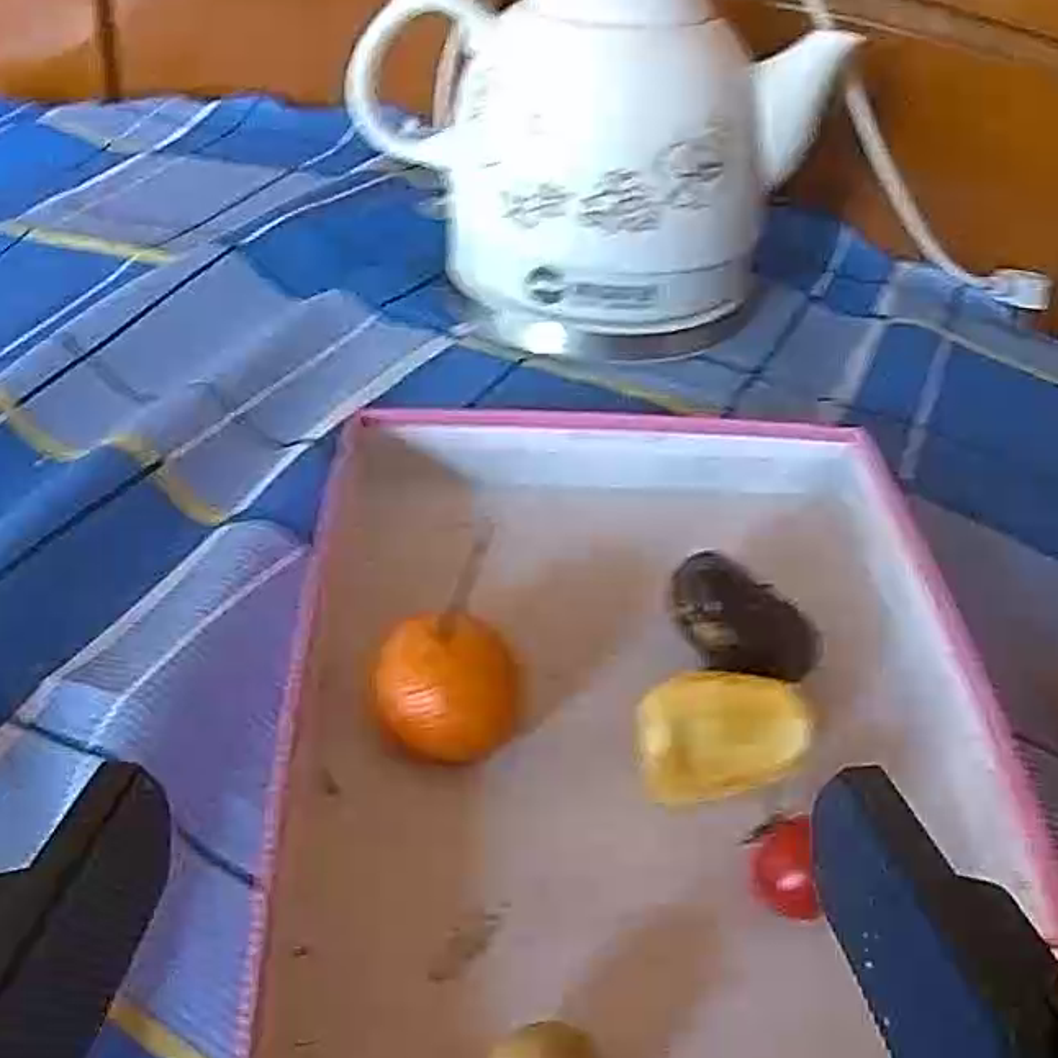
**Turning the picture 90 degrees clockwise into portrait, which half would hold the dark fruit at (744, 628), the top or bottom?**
bottom

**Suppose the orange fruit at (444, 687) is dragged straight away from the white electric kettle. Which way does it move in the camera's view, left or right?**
left

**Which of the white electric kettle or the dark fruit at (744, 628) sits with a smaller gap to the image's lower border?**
the dark fruit

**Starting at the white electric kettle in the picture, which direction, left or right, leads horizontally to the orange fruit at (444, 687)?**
left

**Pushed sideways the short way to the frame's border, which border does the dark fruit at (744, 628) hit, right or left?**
right

